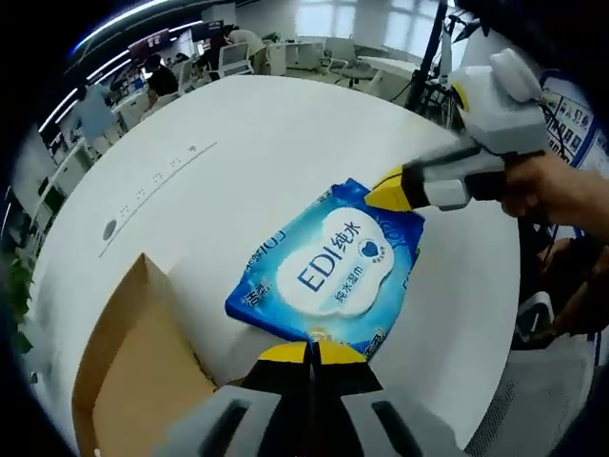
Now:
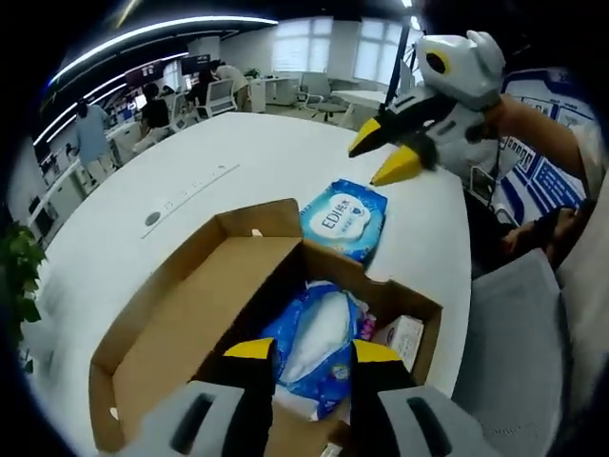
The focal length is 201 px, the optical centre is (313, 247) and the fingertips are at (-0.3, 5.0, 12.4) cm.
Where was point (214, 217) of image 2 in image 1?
[141, 257]
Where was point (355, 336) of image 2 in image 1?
out of view
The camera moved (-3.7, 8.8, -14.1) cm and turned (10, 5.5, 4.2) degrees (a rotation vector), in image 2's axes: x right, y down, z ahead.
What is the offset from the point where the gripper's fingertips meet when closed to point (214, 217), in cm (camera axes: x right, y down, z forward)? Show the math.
Match in image 1: (141, 257)
Lens distortion: too large to triangulate
Estimated depth ≈ 26.4 cm
Right of the camera ≈ -14.4 cm
Down from the camera ≈ -4.4 cm
Offset = (right, down, depth) - fingertips = (-14.4, -4.4, 26.4) - (-0.3, 5.0, 12.4) = (-14.1, -9.4, 14.0) cm
Between the fingers? no
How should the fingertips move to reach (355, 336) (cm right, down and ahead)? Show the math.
Match in image 1: out of view, so can't triangulate
Estimated depth ≈ 16.6 cm
Right of the camera ≈ 3.8 cm
Down from the camera ≈ 8.0 cm
Offset = (right, down, depth) - fingertips = (3.8, 8.0, 16.6) - (-0.3, 5.0, 12.4) = (4.1, 3.0, 4.2) cm
Between the fingers? no
